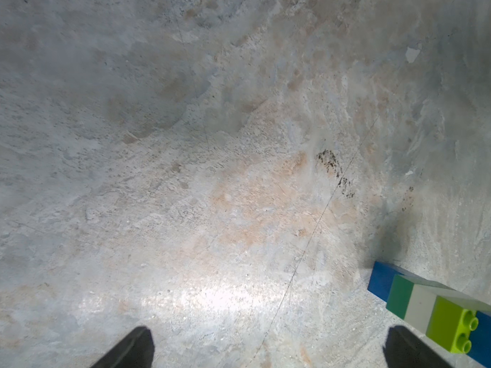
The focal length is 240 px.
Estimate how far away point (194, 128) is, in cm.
17.9
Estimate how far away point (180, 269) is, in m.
0.190
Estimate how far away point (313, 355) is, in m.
0.249
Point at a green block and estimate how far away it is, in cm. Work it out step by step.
Position in the image: (454, 320)
Edges: (445, 349), (459, 305)
Size in the image = √((459 − 445)² + (349 − 305)²) = 46 px
Real size ≈ 3.2 cm
Depth = focal length × real size / size in the image = 240 × 3.2 / 46 = 16.7 cm
